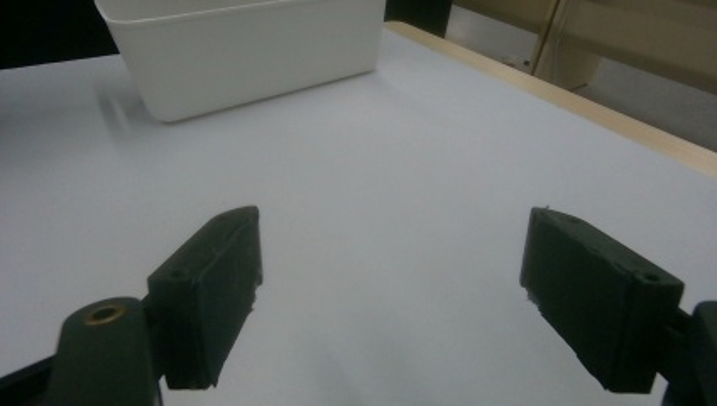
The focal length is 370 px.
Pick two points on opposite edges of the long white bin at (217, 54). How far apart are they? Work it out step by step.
Physical size ≈ 25.4 cm
Edge pixels: (125, 60), (376, 60)
Apparent size = 376 - 125 = 251 px
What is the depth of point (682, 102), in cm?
192.3
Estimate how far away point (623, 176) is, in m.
0.313
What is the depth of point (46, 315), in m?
0.202
